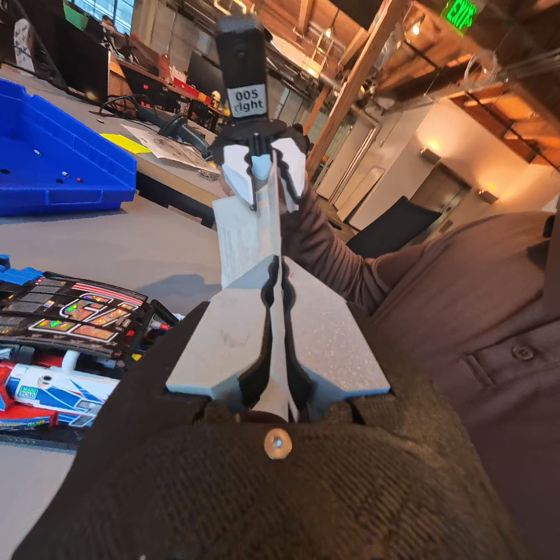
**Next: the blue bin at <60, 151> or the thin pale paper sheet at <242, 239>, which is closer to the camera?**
the thin pale paper sheet

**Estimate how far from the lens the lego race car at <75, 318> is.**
18.0 centimetres

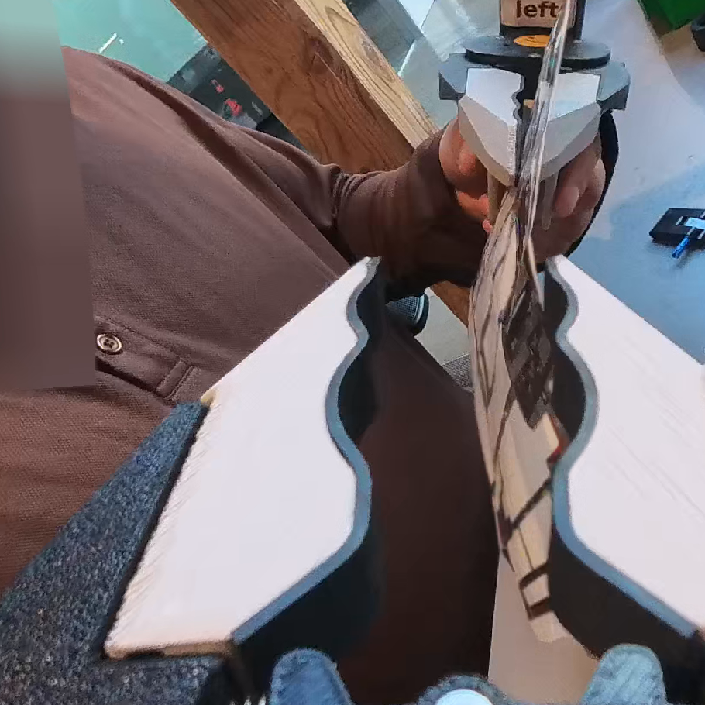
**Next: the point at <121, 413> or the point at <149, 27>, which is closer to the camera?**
the point at <121, 413>

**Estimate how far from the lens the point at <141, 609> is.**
7.1 centimetres

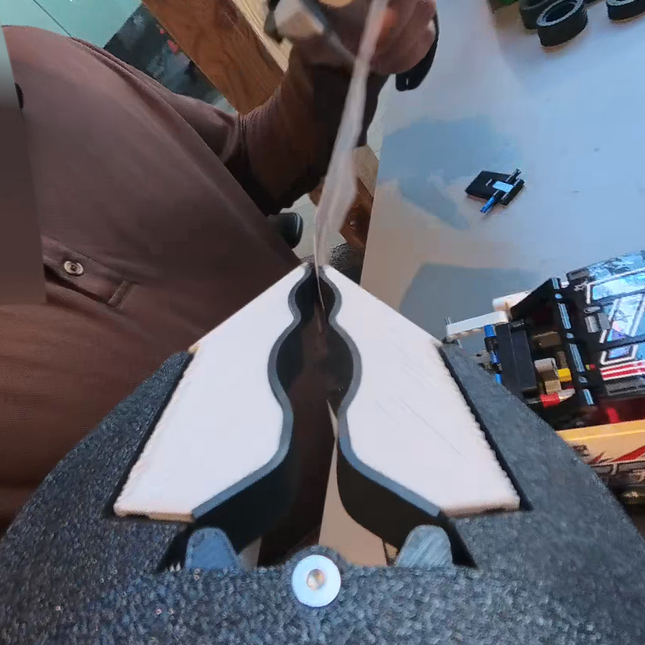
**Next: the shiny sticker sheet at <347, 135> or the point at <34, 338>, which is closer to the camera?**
the shiny sticker sheet at <347, 135>

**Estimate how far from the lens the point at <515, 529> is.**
6.3 centimetres

